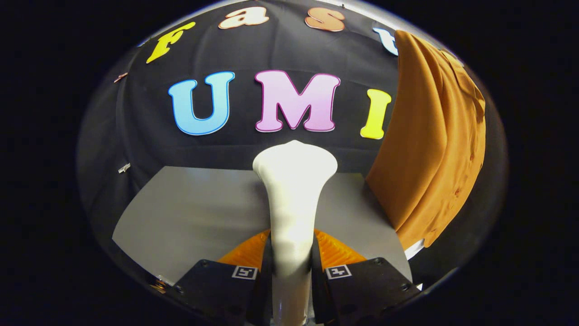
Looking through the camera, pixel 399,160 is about 0.173 m away.
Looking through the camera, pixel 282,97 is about 0.540 m away.
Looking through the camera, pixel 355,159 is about 0.796 m away.
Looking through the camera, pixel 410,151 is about 0.149 m away.
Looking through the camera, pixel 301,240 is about 0.108 m away.
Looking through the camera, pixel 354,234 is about 0.172 m away.
